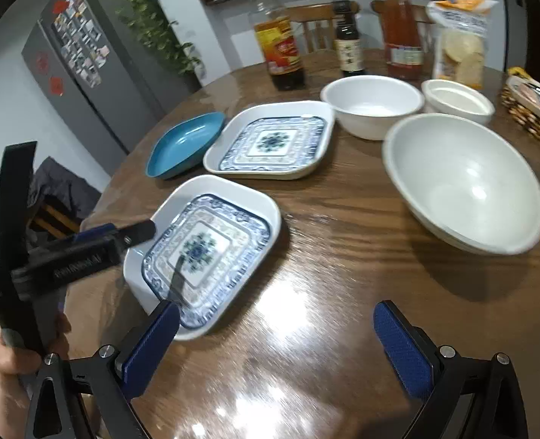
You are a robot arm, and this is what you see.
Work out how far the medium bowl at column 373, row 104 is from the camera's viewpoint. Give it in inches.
10.5 inches
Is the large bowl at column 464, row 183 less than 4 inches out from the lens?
no
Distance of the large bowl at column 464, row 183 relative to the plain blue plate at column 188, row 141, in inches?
15.6 inches
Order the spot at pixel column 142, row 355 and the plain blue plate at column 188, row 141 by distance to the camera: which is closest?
the spot at pixel column 142, row 355
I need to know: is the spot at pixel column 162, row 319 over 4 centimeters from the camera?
yes
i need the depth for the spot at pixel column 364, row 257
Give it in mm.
177 millimeters
